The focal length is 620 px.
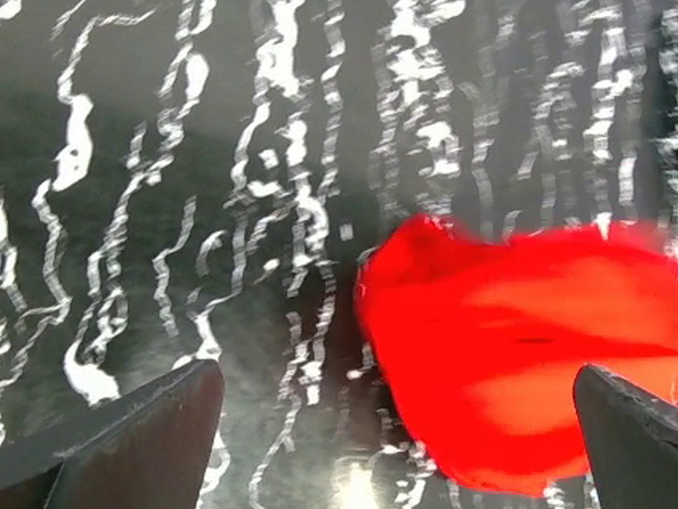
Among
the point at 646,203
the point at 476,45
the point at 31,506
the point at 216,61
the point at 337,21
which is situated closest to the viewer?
the point at 31,506

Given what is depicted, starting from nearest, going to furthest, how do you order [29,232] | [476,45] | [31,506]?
[31,506] → [29,232] → [476,45]

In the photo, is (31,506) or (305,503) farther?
(305,503)

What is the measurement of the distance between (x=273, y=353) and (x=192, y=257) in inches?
2.95

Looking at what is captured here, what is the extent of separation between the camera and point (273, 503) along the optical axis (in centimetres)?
36.9

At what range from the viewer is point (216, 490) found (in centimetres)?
35.6

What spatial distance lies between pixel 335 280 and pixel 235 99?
129 mm

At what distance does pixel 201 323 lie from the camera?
36.9 cm

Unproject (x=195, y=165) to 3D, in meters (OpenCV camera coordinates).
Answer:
(-0.084, -0.052, 0.384)

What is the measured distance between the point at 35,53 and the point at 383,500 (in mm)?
332

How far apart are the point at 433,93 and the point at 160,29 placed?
0.654 feet

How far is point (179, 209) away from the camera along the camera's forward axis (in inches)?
14.77

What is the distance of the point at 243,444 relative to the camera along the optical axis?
0.367m

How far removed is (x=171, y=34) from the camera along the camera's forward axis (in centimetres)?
39.2

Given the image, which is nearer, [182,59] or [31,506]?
[31,506]

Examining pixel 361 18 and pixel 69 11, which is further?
pixel 361 18

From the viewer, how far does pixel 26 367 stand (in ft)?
1.065

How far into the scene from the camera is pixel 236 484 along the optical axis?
36.1 cm

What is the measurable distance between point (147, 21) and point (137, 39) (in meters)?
0.014

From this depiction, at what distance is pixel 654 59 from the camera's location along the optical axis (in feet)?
2.078

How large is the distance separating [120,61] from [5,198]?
101 millimetres

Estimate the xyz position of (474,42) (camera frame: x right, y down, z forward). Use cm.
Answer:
(11.2, -17.2, 51.1)

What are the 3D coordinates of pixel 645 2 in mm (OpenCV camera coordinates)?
(322, -266, 641)
